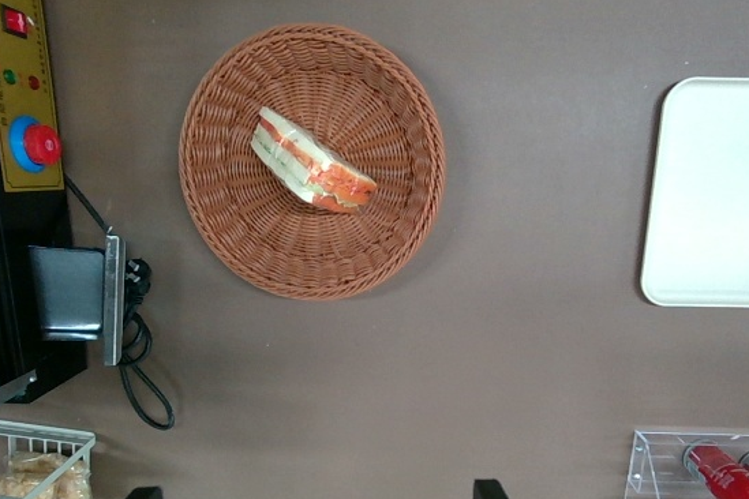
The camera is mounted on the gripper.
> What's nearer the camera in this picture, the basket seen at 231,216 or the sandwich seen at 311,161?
Checking the basket seen at 231,216 against the sandwich seen at 311,161, the one with less depth is the sandwich.
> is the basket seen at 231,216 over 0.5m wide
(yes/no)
no
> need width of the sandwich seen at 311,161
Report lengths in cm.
Edge to edge, the sandwich seen at 311,161 spans 5.1cm.
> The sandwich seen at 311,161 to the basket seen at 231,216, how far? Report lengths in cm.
The direct distance between the sandwich seen at 311,161 and the basket seen at 231,216 works out to 16.0cm.
